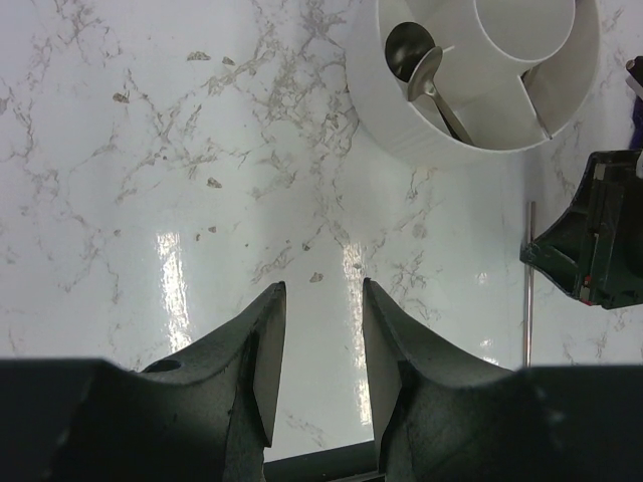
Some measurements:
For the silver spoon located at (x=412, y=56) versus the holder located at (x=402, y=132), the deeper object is the holder.
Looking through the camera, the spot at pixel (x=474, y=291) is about 33.7 centimetres away.
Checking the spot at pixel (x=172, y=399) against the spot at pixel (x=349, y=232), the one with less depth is the spot at pixel (x=172, y=399).
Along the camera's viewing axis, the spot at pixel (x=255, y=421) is 8.3 centimetres out.
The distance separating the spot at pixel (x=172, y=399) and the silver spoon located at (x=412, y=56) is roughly 21.7 centimetres.
